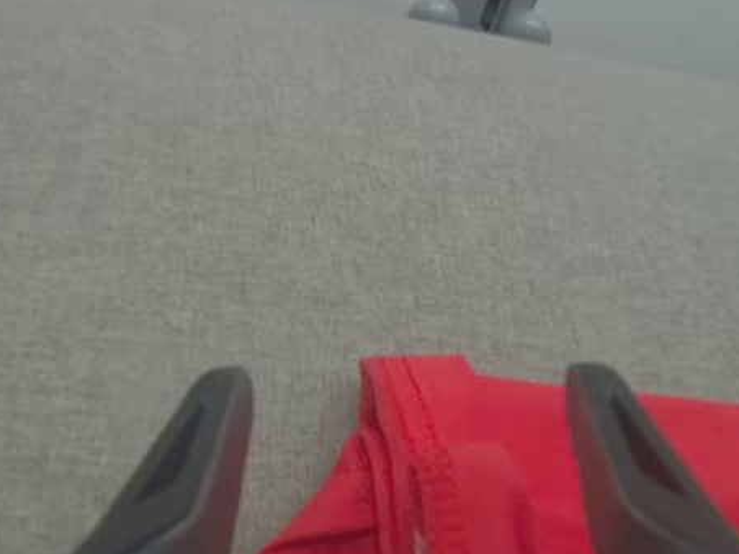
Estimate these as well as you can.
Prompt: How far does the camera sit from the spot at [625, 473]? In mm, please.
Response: 83mm.

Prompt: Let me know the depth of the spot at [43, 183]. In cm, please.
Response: 20.8cm.

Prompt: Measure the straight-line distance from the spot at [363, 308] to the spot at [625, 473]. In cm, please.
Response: 11.9cm.

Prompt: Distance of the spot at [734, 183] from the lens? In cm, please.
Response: 28.5cm.

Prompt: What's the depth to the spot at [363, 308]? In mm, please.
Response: 198mm.

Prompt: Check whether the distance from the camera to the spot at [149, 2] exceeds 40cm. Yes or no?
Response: No.

